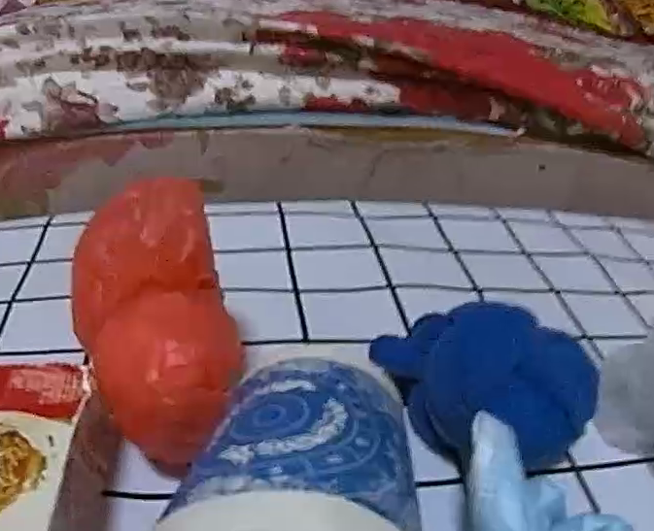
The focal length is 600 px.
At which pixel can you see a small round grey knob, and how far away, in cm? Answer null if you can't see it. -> null
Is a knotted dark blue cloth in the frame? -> yes
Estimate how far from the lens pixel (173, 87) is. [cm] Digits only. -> 38.3
